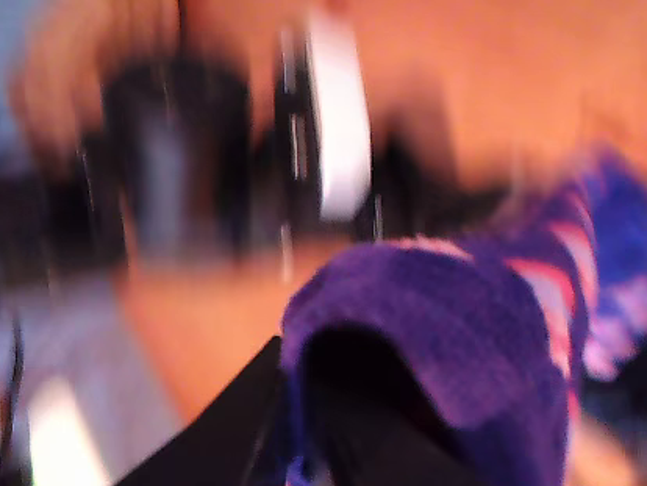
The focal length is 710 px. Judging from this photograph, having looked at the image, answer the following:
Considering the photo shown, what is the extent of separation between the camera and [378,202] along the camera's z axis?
13.37 inches

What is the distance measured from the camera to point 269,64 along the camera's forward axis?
0.535 metres

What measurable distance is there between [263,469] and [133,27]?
1.819 feet

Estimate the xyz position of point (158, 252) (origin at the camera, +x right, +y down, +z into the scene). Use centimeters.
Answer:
(-7.3, 0.4, 31.4)

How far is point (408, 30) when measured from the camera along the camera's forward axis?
468mm

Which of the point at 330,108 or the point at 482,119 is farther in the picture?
the point at 482,119

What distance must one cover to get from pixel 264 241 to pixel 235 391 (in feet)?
0.751

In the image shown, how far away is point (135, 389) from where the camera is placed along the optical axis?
1.756 ft

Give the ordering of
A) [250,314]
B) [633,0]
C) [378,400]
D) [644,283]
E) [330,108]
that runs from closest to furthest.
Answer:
[378,400] < [330,108] < [644,283] < [633,0] < [250,314]

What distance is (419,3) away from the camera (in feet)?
1.536

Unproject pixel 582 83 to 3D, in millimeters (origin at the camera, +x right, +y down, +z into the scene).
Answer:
(141, -87, 394)

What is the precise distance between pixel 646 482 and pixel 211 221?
0.228 meters

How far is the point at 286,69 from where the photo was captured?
0.936 ft

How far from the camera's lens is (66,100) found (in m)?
0.616

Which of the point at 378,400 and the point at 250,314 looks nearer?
the point at 378,400

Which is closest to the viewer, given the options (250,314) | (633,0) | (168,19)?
(633,0)

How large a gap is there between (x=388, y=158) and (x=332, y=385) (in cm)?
25.0

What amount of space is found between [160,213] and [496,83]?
227 millimetres

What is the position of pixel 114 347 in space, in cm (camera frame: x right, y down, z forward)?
(-16.5, 8.3, 55.9)

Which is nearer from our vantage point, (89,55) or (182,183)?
(182,183)

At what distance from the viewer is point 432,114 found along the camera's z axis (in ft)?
1.453

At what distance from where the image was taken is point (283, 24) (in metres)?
0.536

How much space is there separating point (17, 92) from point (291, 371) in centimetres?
63.9
